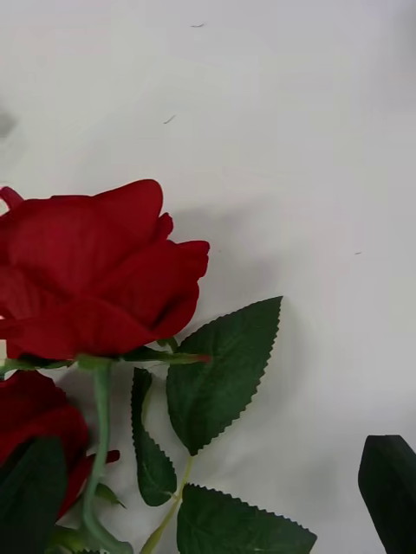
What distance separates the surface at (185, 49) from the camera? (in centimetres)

about 16.3 centimetres

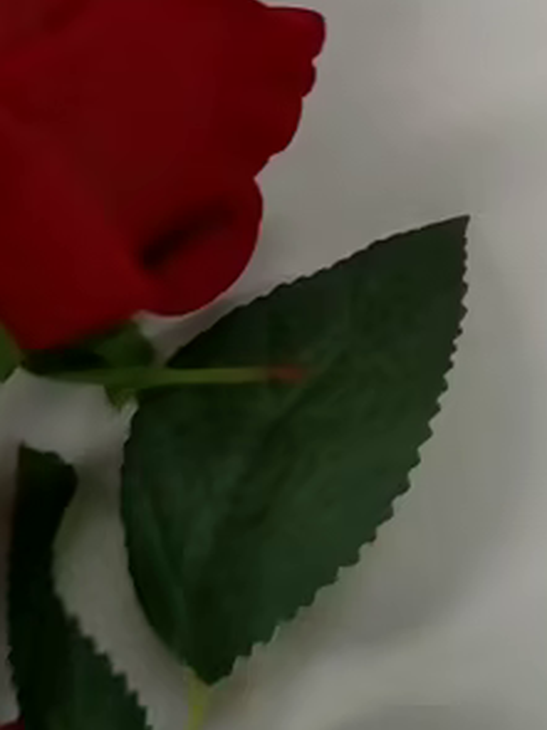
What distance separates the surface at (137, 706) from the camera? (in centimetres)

about 15.0 centimetres

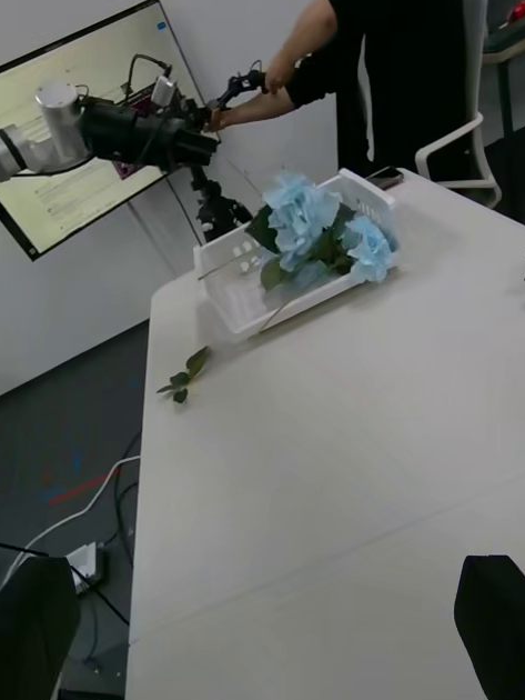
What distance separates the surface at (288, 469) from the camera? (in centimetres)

about 56.1 centimetres

